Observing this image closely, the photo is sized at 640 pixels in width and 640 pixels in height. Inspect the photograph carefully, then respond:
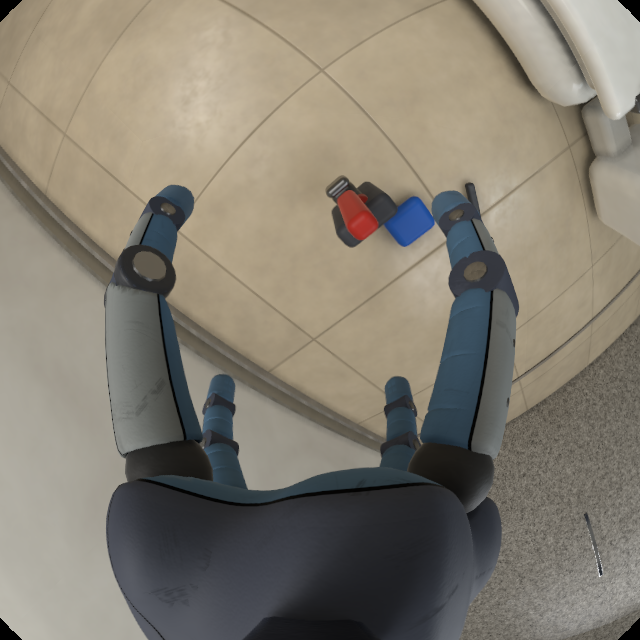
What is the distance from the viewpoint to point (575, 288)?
810 millimetres

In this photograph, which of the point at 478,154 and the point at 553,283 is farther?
the point at 553,283

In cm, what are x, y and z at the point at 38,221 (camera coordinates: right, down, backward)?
(-99.4, -34.8, -49.5)

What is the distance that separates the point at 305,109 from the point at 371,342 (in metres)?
0.791

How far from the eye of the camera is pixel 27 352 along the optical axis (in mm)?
368

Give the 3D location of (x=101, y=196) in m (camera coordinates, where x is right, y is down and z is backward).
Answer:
(-0.705, -0.398, -0.576)

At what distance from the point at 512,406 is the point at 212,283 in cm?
186.4

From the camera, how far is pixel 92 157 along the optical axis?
0.491 meters

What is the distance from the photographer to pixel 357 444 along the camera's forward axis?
1.282m

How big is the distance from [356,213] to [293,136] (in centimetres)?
44.3

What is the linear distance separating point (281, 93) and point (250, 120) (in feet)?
0.342

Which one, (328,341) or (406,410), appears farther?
(328,341)

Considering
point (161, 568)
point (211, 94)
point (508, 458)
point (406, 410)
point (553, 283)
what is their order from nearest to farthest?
1. point (161, 568)
2. point (406, 410)
3. point (211, 94)
4. point (553, 283)
5. point (508, 458)

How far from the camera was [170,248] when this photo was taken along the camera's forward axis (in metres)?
0.072

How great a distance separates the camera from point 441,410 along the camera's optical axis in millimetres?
47

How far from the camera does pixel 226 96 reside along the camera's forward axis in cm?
46.3

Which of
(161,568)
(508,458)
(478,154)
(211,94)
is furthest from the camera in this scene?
(508,458)

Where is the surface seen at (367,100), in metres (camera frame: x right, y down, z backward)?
(0.117, -0.541, -0.485)

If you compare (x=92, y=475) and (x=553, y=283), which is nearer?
(x=92, y=475)

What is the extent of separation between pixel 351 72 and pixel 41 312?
1040 millimetres

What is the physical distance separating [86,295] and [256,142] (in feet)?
2.266

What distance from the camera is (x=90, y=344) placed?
21.69 inches

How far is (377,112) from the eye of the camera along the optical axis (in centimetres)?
50.4
